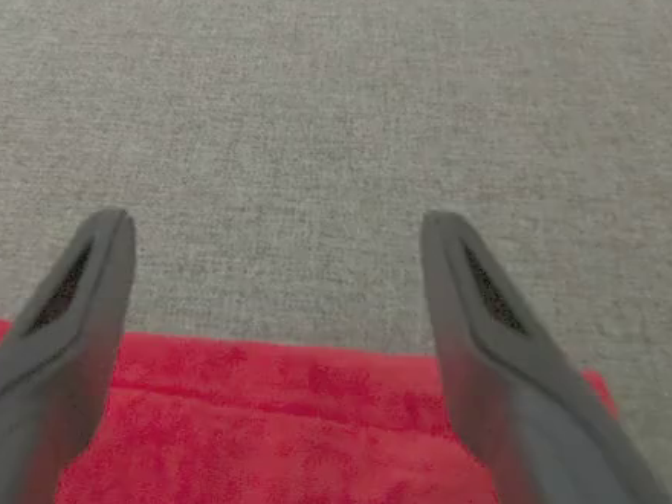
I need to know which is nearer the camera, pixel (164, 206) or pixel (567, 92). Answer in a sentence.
I'd say pixel (164, 206).
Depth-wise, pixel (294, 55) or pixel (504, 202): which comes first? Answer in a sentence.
The nearer one is pixel (504, 202).
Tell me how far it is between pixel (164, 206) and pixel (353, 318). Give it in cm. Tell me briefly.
About 5.2 cm apart.
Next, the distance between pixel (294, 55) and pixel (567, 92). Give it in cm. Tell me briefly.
Roughly 7.7 cm.
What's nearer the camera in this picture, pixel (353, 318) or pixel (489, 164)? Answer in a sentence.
The closer one is pixel (353, 318).
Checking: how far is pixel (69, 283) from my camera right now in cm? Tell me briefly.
9.2 cm, roughly.
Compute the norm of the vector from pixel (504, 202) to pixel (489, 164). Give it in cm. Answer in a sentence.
That's roughly 1.3 cm.
